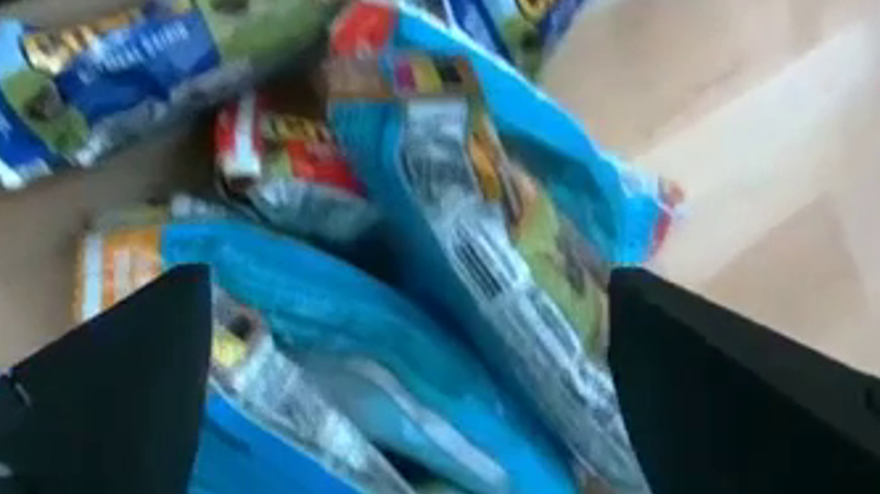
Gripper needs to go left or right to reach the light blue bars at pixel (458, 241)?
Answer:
Right
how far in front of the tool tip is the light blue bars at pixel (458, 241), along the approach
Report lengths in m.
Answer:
Roughly 0.047 m
